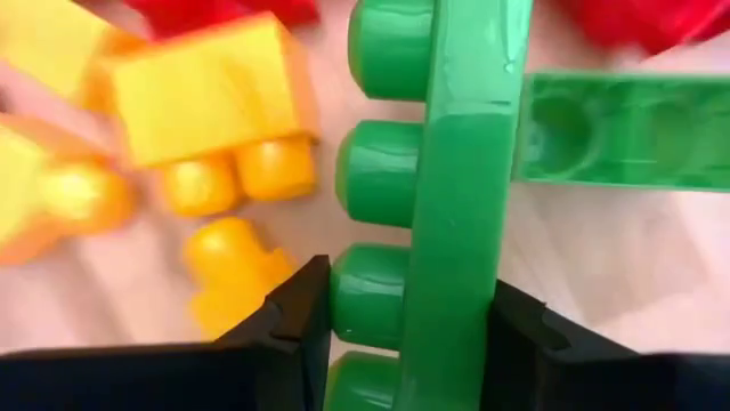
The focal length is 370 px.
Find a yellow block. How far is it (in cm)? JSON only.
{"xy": [213, 96], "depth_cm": 12.6}
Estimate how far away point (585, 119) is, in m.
0.112
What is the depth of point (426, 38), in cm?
7.7
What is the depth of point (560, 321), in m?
0.068
